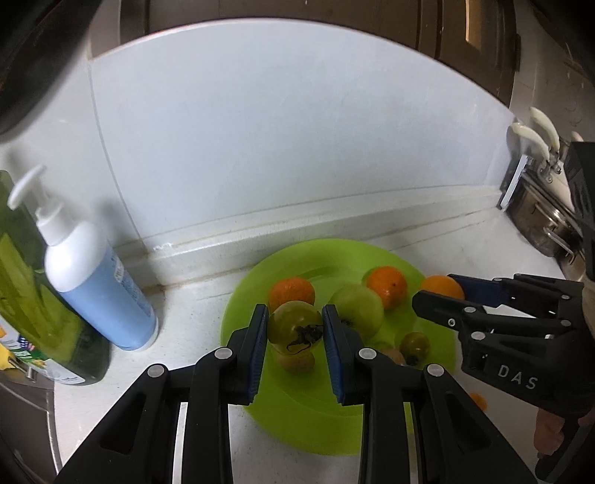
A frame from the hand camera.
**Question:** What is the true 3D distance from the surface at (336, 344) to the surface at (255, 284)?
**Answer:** I'd say 14.9 centimetres.

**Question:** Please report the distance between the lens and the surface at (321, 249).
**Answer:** Roughly 25.7 centimetres.

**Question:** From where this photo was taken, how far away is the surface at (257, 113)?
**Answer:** Around 16.2 centimetres.

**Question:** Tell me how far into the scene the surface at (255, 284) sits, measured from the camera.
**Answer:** Estimated at 22.0 centimetres.

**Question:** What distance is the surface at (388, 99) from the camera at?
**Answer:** The depth is 18.3 centimetres.

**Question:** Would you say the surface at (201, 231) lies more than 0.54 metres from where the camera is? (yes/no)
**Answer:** No

